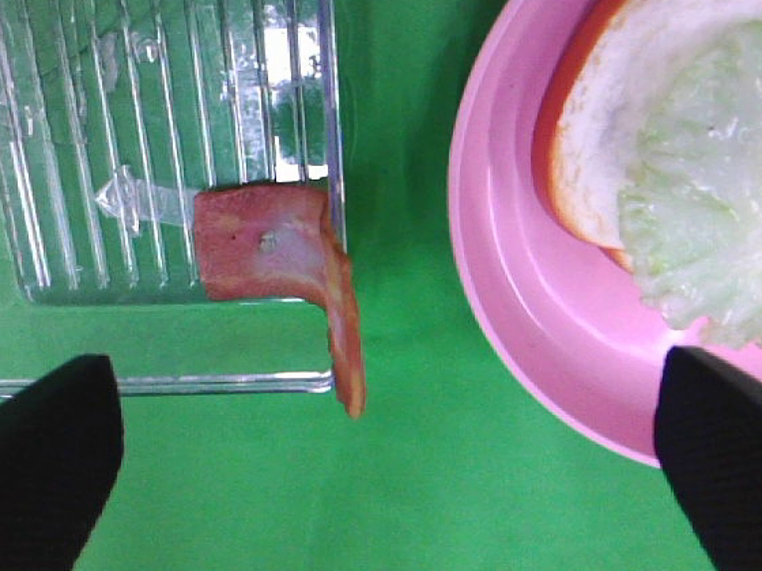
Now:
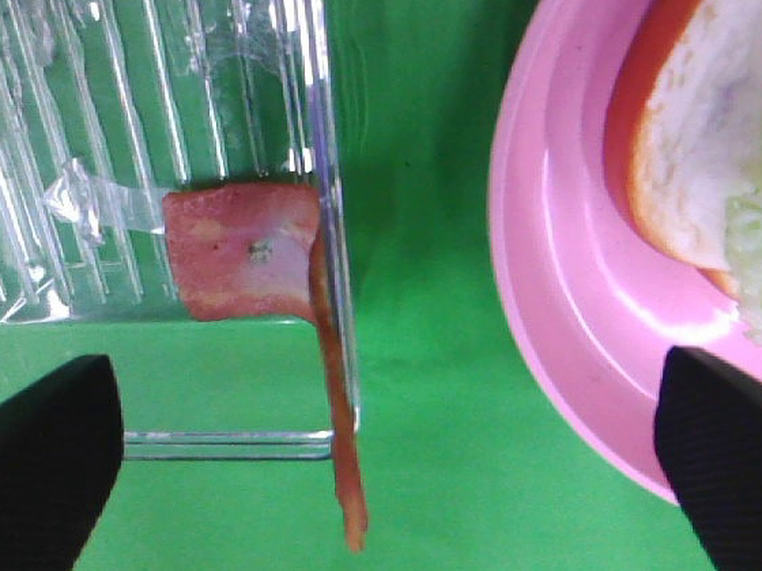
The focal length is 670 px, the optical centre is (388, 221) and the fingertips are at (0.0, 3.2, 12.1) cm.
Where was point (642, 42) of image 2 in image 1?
[556, 81]
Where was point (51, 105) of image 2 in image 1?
[109, 123]
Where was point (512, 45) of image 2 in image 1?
[462, 84]
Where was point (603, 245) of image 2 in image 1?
[534, 236]
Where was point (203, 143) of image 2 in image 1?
[228, 154]
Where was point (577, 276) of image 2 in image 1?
[515, 261]
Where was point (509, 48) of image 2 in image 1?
[461, 86]
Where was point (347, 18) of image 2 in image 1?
[343, 61]
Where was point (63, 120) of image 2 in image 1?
[117, 135]
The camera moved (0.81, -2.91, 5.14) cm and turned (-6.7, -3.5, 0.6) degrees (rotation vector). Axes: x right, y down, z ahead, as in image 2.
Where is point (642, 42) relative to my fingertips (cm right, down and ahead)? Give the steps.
Same point in image 1: (556, 81)
Lens distortion: small
With the camera's turn undone = (556, 81) rotated by (6.7, 3.5, -0.6) degrees = (605, -9)
Shift in y = -9 - 42 = -51 px
Pixels from centre = -9 - 221 = -230 px
Depth = (focal length * move down - pixels from centre * move ahead) / shift = (670 * (-2.91) - (-230) * 5.14) / (-51) = (-1949.7 - (-1182.2)) / (-51) = -767.5 / (-51) = 15.0 cm
Right of the camera = (x - centre x) * depth / focal length = (642 - 388) * 15.0 / 670 = 5.7 cm
Down from the camera = (y - centre y) * depth / focal length = (42 - 221) * 15.0 / 670 = -4.0 cm
From the fingertips = (right, down, depth) - fingertips = (5.7, -4.0, 15.0) - (0.0, 3.2, 12.1) = (5.7, -7.2, 2.9) cm
Would closing now pinch that exact spot? no
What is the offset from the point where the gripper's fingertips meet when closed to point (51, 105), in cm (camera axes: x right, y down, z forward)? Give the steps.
Same point in image 1: (109, 123)
Lens distortion: small
With the camera's turn undone = (109, 123) rotated by (6.7, 3.5, -0.6) degrees = (149, 47)
Shift in x = 149 - 51 = 98 px
Pixels from centre = 149 - 388 = -239 px
Depth = (focal length * move right - pixels from centre * move ahead) / shift = (670 * 0.81 - (-239) * 5.14) / 98 = (542.7 - (-1228.46)) / 98 = 1771.16 / 98 = 18.1 cm
Right of the camera = (x - centre x) * depth / focal length = (51 - 388) * 18.1 / 670 = -9.1 cm
Down from the camera = (y - centre y) * depth / focal length = (105 - 221) * 18.1 / 670 = -3.1 cm
From the fingertips = (right, down, depth) - fingertips = (-9.1, -3.1, 18.1) - (0.0, 3.2, 12.1) = (-9.1, -6.3, 6.0) cm
Would closing now pinch that exact spot? no
